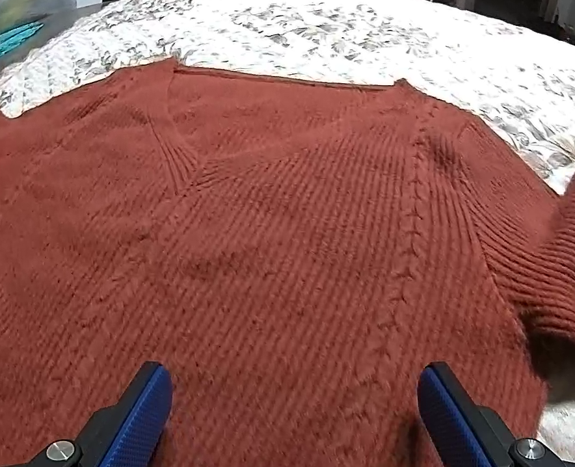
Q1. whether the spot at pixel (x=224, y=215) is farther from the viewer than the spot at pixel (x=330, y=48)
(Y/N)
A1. N

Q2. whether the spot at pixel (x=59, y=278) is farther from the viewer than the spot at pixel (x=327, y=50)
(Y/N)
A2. N

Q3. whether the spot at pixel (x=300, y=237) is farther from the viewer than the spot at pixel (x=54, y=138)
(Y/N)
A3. N

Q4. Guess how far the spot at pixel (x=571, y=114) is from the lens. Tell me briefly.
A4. Maybe 28.0 cm.

